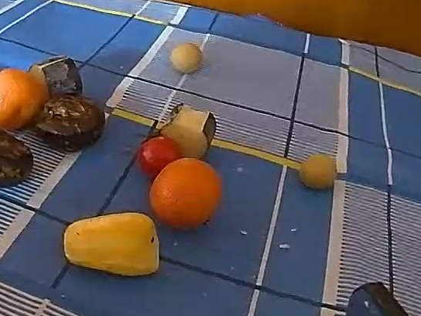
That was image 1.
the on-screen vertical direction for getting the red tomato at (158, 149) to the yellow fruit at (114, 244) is down
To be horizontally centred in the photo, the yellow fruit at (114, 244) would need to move right.
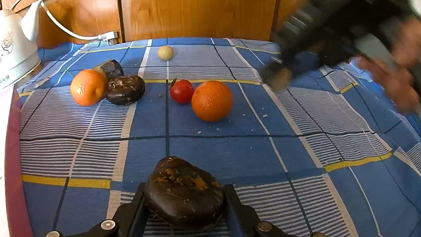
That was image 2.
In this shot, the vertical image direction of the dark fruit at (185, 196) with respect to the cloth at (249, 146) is down.
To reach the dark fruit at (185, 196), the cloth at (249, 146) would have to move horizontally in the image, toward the left.
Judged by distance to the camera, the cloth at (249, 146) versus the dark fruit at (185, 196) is farther.
